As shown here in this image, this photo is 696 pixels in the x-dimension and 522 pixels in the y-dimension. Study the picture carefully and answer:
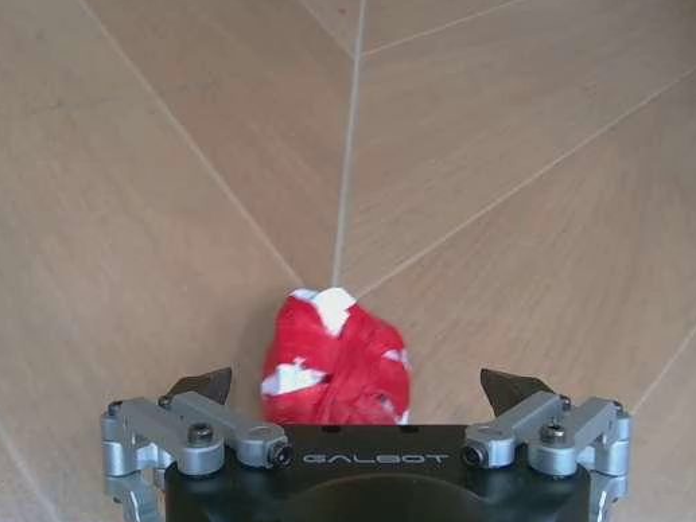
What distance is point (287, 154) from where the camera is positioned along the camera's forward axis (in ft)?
0.94

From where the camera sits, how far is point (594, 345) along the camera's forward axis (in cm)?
29.8

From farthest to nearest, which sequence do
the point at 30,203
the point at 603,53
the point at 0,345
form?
the point at 603,53
the point at 30,203
the point at 0,345

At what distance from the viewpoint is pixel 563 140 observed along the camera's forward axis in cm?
37.1

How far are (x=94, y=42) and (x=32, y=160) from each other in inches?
3.16

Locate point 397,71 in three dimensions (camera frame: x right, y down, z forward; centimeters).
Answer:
(3.2, -12.4, 34.4)

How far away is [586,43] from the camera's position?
437mm

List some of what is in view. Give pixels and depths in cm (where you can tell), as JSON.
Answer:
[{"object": "crumpled red-and-white wrapper", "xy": [335, 359]}, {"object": "floor", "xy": [111, 174], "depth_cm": 24.8}]

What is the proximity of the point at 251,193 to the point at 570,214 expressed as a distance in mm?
204

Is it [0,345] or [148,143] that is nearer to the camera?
[0,345]

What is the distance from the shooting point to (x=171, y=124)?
0.27 meters

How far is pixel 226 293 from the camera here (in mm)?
244

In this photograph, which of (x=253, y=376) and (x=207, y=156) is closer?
(x=253, y=376)

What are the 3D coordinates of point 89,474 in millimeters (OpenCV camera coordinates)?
(-99, 82, 198)

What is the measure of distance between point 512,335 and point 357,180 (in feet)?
0.39

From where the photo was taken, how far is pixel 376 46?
34.7 cm

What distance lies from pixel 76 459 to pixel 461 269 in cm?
20.5

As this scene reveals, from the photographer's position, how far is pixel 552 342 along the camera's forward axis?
291 millimetres
